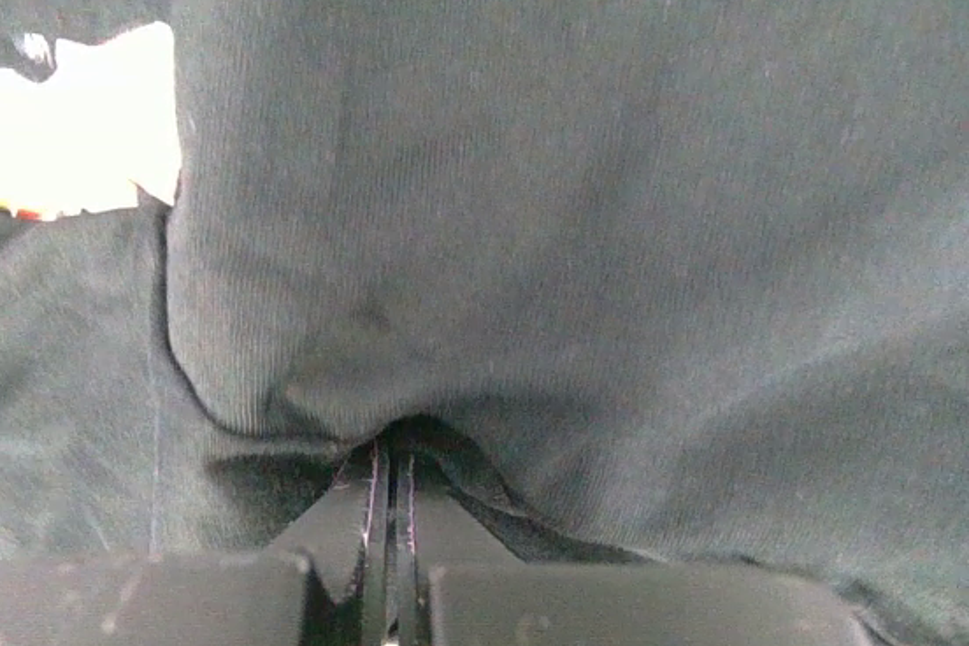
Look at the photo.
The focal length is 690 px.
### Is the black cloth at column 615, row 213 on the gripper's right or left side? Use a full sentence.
In this image, the black cloth at column 615, row 213 sits on the gripper's right.

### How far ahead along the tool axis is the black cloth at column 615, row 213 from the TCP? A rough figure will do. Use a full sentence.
Measured along the approach axis, the fingertips are short of the black cloth at column 615, row 213 by 1 cm.

